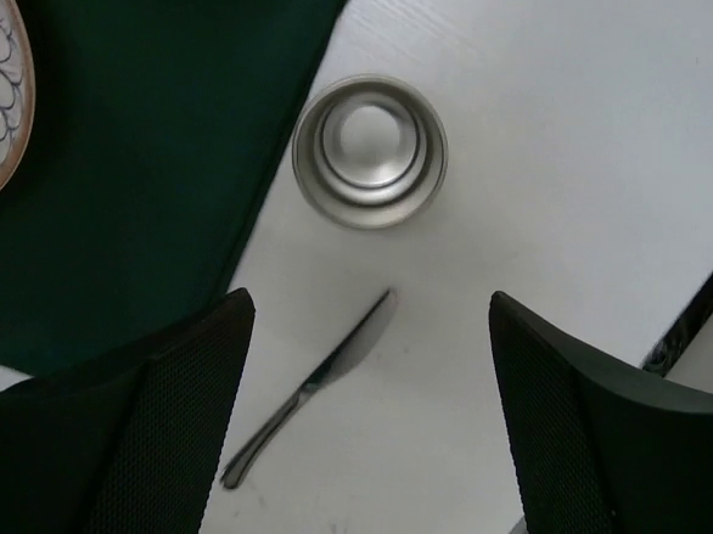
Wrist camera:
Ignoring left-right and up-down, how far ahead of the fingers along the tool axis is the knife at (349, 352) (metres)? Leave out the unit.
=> 0.088
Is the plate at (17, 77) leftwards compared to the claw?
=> Yes
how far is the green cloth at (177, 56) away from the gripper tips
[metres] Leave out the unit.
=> 0.230
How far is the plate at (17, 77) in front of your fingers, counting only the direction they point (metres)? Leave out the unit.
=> 0.162
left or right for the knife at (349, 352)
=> left
